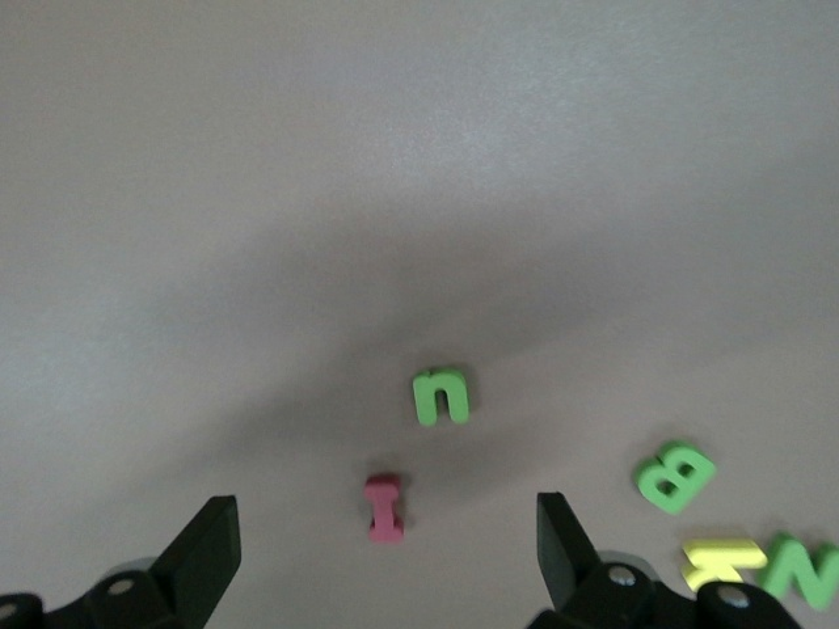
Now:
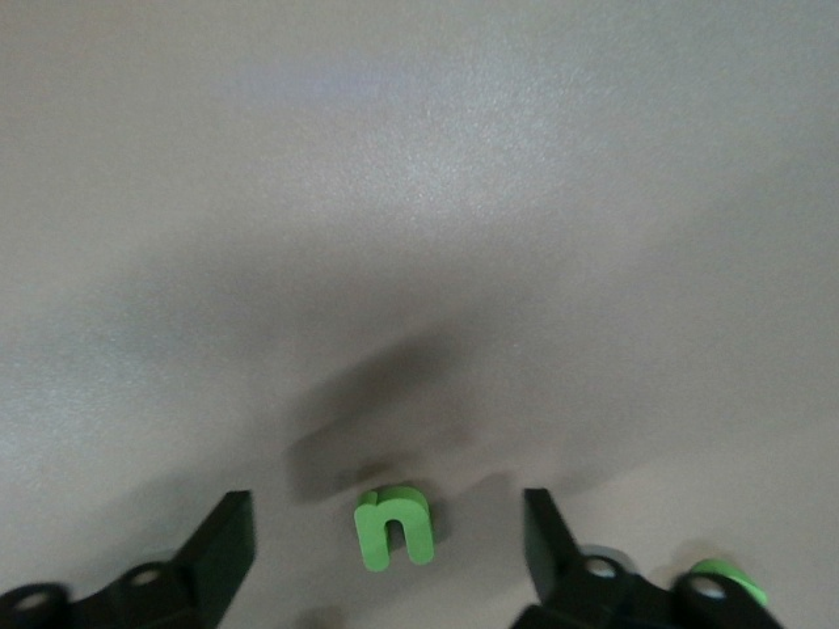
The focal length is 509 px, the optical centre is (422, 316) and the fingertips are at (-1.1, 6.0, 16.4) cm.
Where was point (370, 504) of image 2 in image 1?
[424, 376]
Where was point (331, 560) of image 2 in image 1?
[395, 417]
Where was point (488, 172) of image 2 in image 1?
[522, 139]
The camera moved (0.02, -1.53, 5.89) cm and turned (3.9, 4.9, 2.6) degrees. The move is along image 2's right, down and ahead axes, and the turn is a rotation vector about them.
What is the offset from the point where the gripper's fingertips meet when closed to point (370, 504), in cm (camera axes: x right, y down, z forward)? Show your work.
Match in image 1: (424, 376)
Lens distortion: small
Corrected for the turn = (424, 376) rotated by (-3.9, -4.9, -2.6) degrees = (384, 413)
Shift in y = 413 - 504 = -91 px
Pixels from centre = 413 - 316 = 97 px
Depth = (focal length × move down - pixels from centre × move ahead) / shift = (509 × (-1.53) - 97 × 5.89) / (-91) = (-778.77 - 571.33) / (-91) = -1350.1 / (-91) = 14.8 cm
Right of the camera = (x - centre x) × depth / focal length = (370 - 422) × 14.8 / 509 = -1.5 cm
Down from the camera = (y - centre y) × depth / focal length = (504 - 316) × 14.8 / 509 = 5.5 cm
From the fingertips = (right, down, depth) - fingertips = (-1.5, 5.5, 14.8) - (-1.1, 6.0, 16.4) = (-0.4, -0.5, -1.6) cm
Between the fingers? yes
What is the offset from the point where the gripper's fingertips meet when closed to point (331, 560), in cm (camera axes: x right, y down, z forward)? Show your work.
Match in image 1: (395, 417)
Lens distortion: small
Corrected for the turn = (395, 417) rotated by (-3.9, -4.9, -2.6) degrees = (356, 457)
Shift in y = 457 - 560 = -103 px
Pixels from centre = 457 - 316 = 141 px
Depth = (focal length × move down - pixels from centre × move ahead) / shift = (509 × (-1.53) - 141 × 5.89) / (-103) = (-778.77 - 830.49) / (-103) = -1609.26 / (-103) = 15.6 cm
Right of the camera = (x - centre x) × depth / focal length = (331 - 422) × 15.6 / 509 = -2.8 cm
Down from the camera = (y - centre y) × depth / focal length = (560 - 316) × 15.6 / 509 = 7.5 cm
From the fingertips = (right, down, depth) - fingertips = (-2.8, 7.5, 15.6) - (-1.1, 6.0, 16.4) = (-1.7, 1.5, -0.8) cm
Between the fingers? maybe
